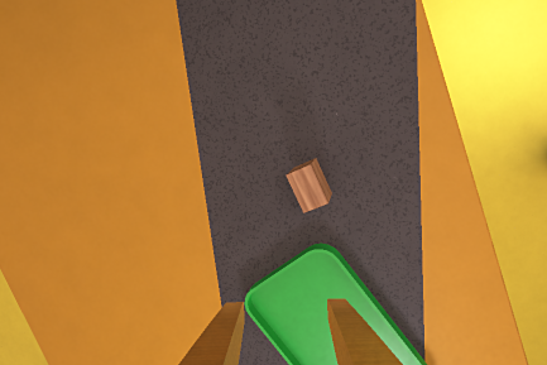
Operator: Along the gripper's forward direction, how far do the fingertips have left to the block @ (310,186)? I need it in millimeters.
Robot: 280 millimeters
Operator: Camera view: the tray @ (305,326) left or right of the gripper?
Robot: Right
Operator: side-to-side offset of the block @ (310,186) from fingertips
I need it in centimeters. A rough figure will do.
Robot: 3 centimeters to the right
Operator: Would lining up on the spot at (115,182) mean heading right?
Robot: No
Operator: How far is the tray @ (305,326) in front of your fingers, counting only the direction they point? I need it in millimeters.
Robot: 342 millimeters
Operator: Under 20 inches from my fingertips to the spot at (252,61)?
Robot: Yes
